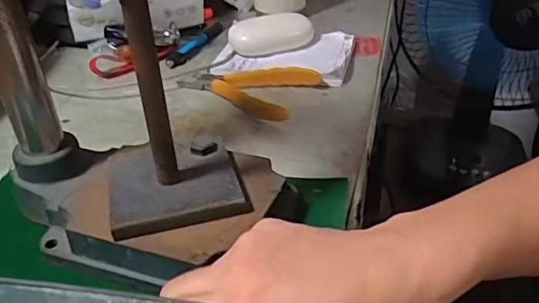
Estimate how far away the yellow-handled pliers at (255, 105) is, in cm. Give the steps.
Edge pixels: (177, 82), (323, 83)
True size across the view ≈ 14.4 cm
Size in pixels = √((323 − 177)² + (83 − 82)²) = 146 px
Focal length ≈ 520 px
Depth = focal length × true size ÷ size in pixels = 520 × 14.4 ÷ 146 = 51.3 cm
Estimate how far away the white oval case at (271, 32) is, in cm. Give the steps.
Edge pixels: (228, 42), (313, 26)
True size across the view ≈ 9.5 cm
Size in pixels = √((313 − 228)² + (42 − 26)²) = 86 px
Depth = focal length × true size ÷ size in pixels = 520 × 9.5 ÷ 86 = 57.4 cm
